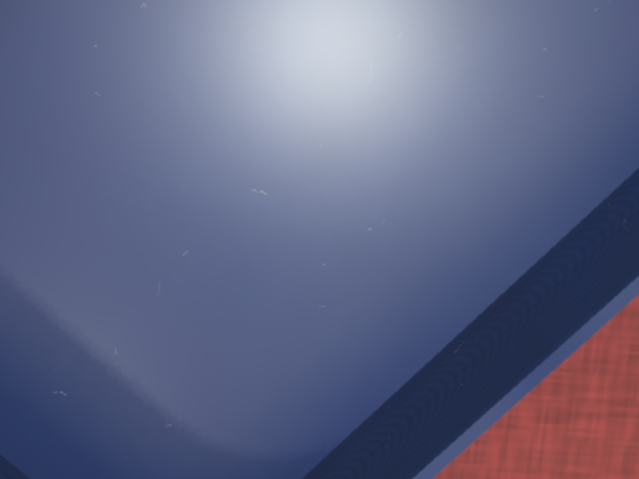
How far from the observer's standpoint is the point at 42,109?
0.507 feet

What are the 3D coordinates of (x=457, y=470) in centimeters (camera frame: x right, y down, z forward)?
(3.0, 5.0, 17.3)

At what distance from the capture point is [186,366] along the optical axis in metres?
0.165

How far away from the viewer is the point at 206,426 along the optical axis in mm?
168

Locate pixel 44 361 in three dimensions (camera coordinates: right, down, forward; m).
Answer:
(-0.055, 0.025, 0.166)

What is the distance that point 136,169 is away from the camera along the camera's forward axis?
6.16 inches

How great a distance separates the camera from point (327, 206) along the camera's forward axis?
0.516 ft

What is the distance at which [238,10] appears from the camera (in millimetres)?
149

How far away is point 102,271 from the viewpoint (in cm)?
16.1

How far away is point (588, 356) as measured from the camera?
166 millimetres
